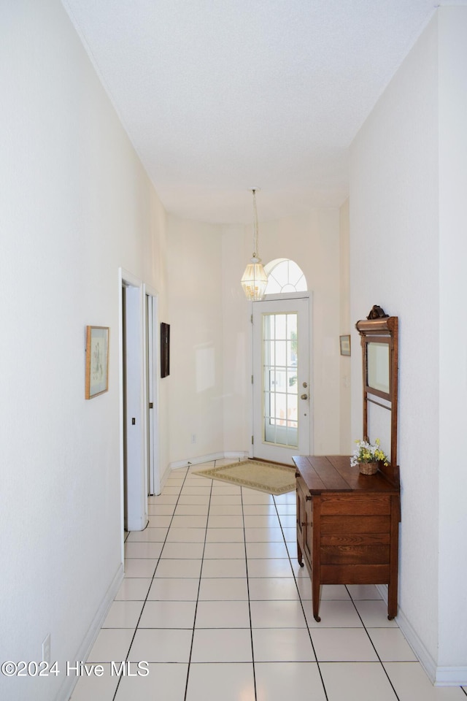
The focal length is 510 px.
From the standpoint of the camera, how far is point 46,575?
6.24 feet

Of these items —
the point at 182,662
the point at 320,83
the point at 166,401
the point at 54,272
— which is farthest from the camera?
the point at 166,401

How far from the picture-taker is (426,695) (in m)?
2.15

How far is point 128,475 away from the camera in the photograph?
4133mm

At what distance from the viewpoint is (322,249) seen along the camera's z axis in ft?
18.7

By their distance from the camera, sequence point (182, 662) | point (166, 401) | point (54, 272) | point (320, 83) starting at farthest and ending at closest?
point (166, 401)
point (320, 83)
point (182, 662)
point (54, 272)

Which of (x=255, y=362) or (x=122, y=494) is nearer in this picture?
(x=122, y=494)

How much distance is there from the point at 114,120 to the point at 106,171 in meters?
0.44

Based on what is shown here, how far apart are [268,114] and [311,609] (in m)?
3.01

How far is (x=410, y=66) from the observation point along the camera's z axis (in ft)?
8.32

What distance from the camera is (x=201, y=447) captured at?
6332 millimetres

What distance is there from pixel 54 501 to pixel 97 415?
0.77 m

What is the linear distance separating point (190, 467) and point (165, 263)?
2397 mm

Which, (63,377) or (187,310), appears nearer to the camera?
(63,377)

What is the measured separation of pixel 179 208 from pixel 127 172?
212 cm

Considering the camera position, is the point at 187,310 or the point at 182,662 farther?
the point at 187,310

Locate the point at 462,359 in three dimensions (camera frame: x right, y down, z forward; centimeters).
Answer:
(98, 4, 220)

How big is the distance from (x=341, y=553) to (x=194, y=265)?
4241mm

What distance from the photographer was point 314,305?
5848 millimetres

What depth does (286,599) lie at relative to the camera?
9.87 feet

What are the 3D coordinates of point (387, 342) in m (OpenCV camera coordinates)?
(0.85, -0.05, 2.84)

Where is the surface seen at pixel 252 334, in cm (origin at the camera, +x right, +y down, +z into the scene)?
(24, -21, 652)

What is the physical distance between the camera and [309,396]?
5887 millimetres
